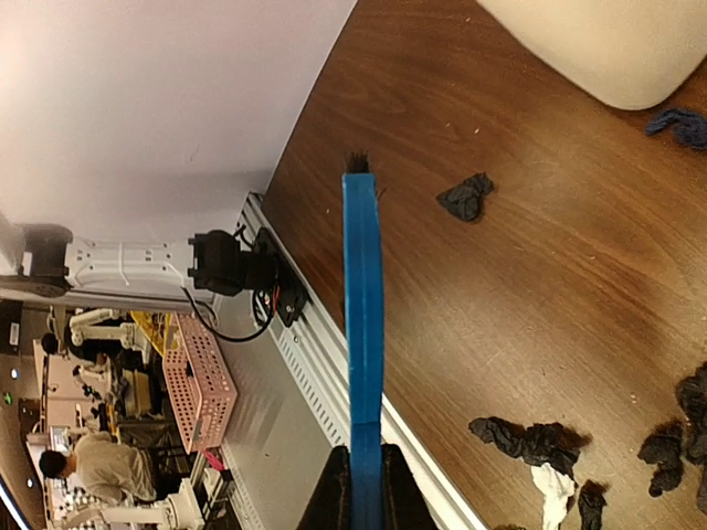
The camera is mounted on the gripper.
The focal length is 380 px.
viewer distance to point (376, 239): 8.0 cm
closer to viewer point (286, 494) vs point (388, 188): point (388, 188)
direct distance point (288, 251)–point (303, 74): 31.8 cm
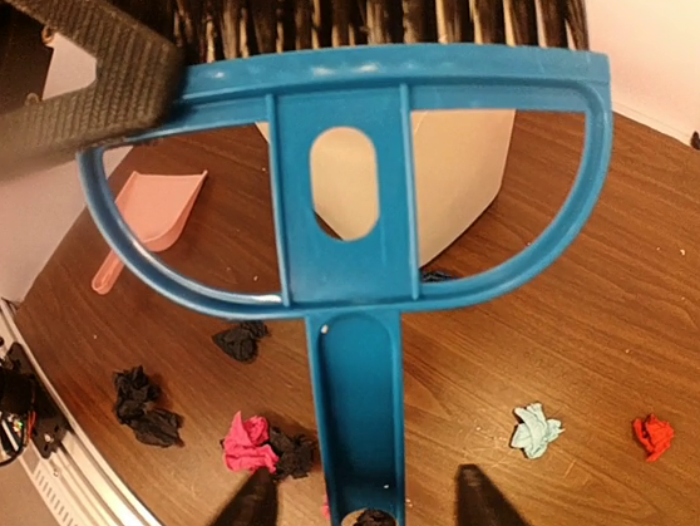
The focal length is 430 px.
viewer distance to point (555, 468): 31.7 cm
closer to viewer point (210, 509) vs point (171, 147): point (210, 509)
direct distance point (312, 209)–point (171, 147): 61.7 cm
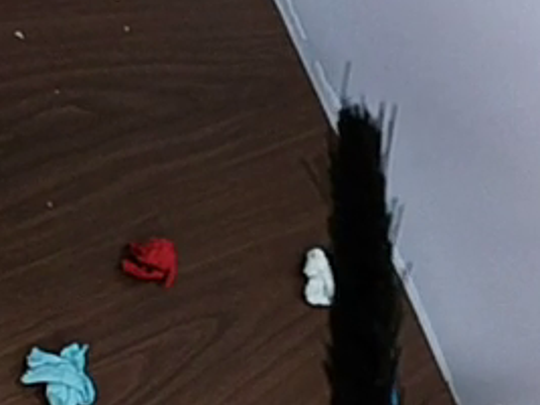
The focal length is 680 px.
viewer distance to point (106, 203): 49.7 cm
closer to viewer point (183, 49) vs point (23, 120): point (23, 120)
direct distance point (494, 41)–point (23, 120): 45.9 cm
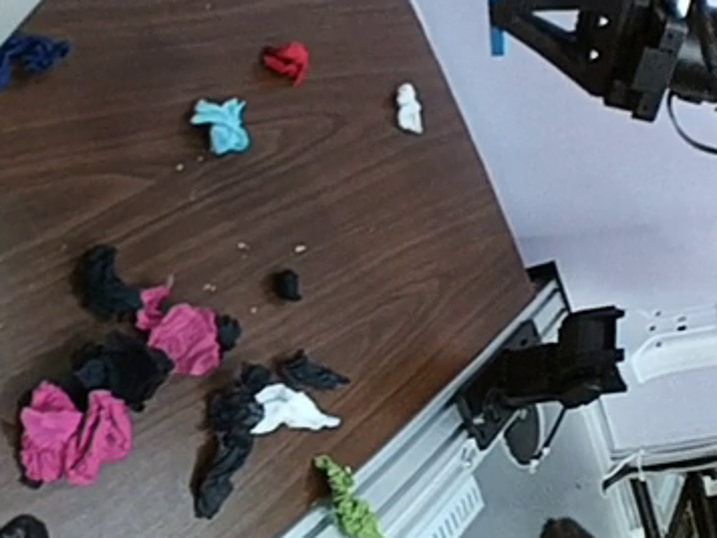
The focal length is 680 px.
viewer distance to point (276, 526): 46.7 cm
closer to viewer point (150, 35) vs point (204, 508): point (204, 508)
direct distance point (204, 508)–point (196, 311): 13.2 cm
